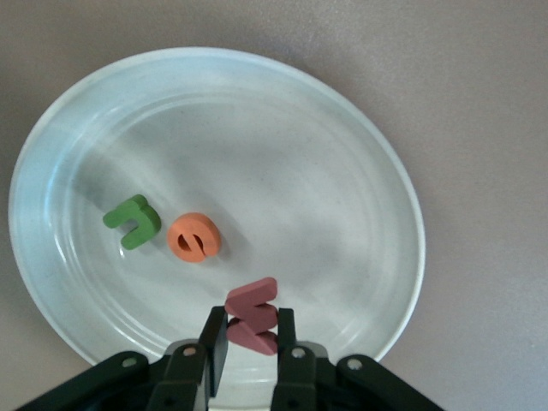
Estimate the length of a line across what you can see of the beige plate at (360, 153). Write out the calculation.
Real size ~ 18.4 cm
Edges: (8, 205), (419, 204)
Size in pixels = sqrt((419 - 8)**2 + (205 - 204)**2) = 411 px
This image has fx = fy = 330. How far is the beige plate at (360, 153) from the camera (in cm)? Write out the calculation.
Distance from the camera = focal length * real size / size in pixels = 330 * 18.4 / 411 = 14.8 cm
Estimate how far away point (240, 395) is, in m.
0.198
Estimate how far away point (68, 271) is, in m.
0.181
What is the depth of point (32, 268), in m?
0.168
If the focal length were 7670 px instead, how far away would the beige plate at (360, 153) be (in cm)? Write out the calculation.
Distance from the camera = focal length * real size / size in pixels = 7670 * 18.4 / 411 = 343.4 cm
